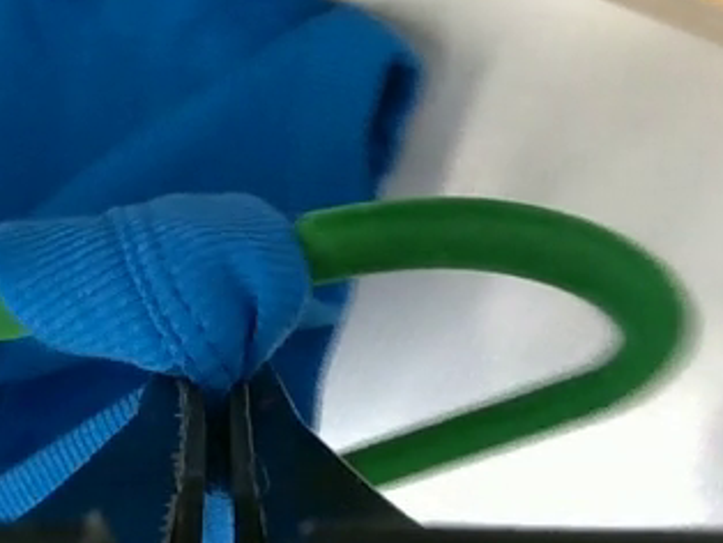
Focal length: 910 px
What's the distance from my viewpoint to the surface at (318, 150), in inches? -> About 9.5 inches from the camera.
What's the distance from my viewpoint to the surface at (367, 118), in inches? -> About 9.4 inches from the camera.
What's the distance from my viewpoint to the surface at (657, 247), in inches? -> About 9.5 inches from the camera.
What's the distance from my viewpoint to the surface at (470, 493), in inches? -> About 10.4 inches from the camera.
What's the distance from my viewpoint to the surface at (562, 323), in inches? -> About 9.9 inches from the camera.
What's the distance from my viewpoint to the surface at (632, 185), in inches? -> About 9.6 inches from the camera.
